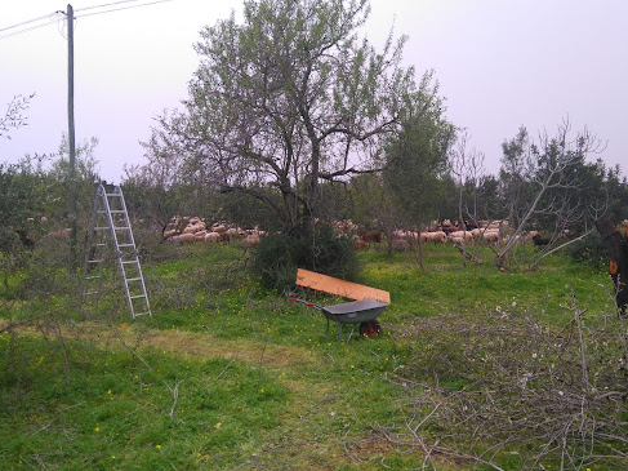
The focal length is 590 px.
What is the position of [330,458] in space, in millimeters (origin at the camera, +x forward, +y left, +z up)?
(4619, -132, -1754)

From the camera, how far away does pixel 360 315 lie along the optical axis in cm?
801

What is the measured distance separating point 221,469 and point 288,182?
8531 mm

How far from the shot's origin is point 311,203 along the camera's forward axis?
12.5 metres

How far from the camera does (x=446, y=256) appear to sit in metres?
20.8

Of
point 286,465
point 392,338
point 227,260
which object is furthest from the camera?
point 227,260

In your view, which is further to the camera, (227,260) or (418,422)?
(227,260)

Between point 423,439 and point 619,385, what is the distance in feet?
5.69

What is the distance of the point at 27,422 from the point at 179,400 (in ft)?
4.44

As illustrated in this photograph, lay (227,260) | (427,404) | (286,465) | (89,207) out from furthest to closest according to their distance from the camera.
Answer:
(89,207), (227,260), (427,404), (286,465)

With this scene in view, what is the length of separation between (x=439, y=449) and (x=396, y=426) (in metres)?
0.64

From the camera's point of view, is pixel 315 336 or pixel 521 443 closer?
pixel 521 443

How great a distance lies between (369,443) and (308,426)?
0.63 meters

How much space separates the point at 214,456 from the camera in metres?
4.64

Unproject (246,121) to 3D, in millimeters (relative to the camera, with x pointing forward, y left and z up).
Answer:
(11579, 1315, 2230)

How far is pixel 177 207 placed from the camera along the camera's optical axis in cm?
1998

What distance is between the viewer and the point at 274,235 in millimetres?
12796

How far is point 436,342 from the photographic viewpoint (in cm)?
640

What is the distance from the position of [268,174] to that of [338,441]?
321 inches

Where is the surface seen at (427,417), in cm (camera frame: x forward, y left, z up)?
(473, -92, -147)

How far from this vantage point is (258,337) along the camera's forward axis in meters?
8.73

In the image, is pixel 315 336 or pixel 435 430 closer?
pixel 435 430

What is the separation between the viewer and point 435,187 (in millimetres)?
14103
